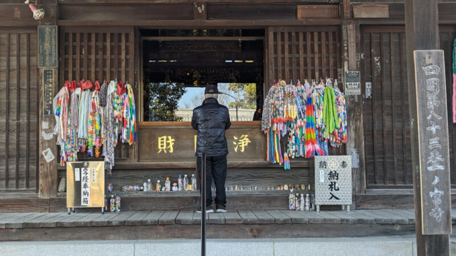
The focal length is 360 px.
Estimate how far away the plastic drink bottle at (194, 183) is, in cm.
576.6
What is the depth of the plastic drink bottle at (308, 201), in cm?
558.6
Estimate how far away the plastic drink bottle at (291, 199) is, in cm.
565.2
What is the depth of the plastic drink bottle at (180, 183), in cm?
577.3
